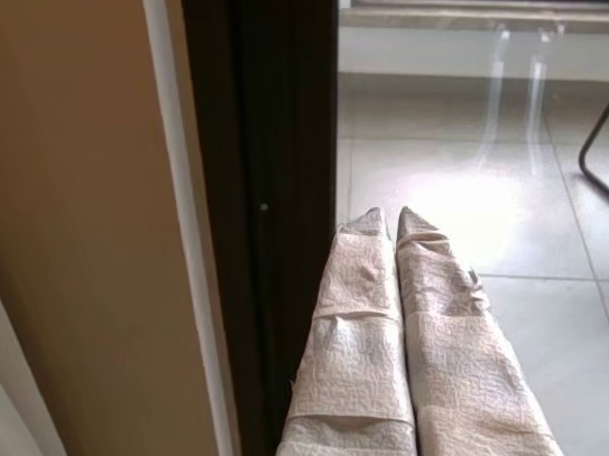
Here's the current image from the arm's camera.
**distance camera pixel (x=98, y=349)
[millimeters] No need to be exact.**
699 mm

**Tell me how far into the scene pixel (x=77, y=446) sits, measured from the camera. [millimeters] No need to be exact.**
801 mm

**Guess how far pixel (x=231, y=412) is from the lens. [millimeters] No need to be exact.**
864 mm

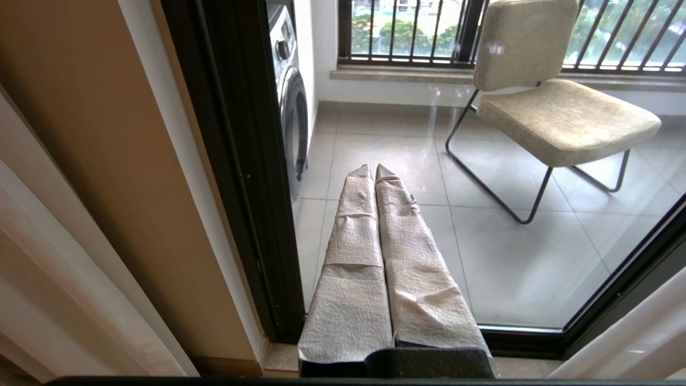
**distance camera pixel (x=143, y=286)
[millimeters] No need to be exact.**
760 mm

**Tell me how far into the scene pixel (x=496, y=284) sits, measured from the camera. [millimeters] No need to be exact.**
1246 mm

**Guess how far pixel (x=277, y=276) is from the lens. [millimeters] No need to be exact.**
948 mm

